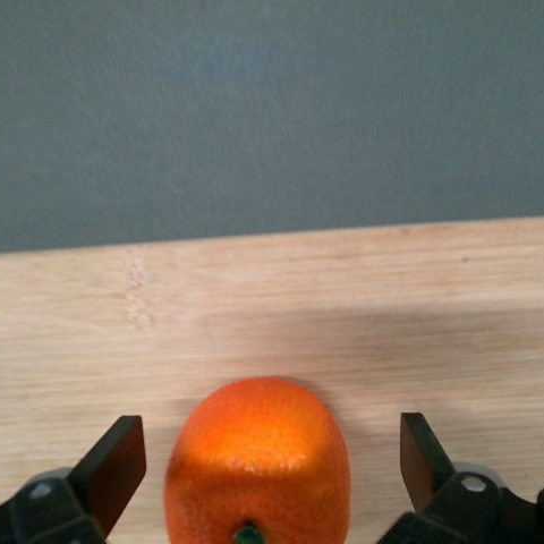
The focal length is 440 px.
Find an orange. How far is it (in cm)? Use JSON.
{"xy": [258, 475], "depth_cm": 13.3}
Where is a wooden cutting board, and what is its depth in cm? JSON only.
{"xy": [513, 329], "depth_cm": 17.8}
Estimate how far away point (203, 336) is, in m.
0.18
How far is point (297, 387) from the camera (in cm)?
17.2
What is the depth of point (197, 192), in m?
0.19
